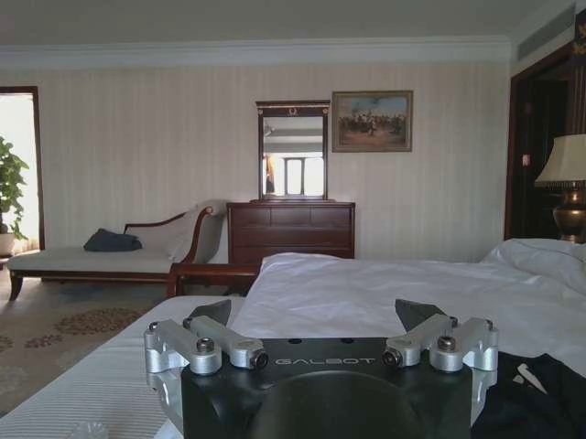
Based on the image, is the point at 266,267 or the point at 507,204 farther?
the point at 507,204

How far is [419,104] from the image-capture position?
3520 millimetres

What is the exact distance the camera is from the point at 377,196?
141.91 inches

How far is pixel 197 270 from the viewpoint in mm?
1771

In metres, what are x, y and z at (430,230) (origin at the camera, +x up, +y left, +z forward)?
(-0.043, -1.361, 3.602)

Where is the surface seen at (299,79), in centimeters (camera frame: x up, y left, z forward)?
(145.1, -5.1, 355.3)

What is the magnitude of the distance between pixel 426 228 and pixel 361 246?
672mm

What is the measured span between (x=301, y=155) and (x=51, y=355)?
2.557 meters

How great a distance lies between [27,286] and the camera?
11.443ft

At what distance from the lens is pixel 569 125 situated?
261.8cm

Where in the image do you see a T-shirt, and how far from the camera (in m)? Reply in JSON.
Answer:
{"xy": [537, 393], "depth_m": 0.479}

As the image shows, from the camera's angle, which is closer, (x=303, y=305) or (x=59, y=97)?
(x=303, y=305)

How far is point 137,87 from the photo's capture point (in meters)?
3.627

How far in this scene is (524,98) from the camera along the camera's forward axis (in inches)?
130.44

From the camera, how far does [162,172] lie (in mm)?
3679

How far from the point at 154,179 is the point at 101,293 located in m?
1.209

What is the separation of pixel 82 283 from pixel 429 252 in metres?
3.498
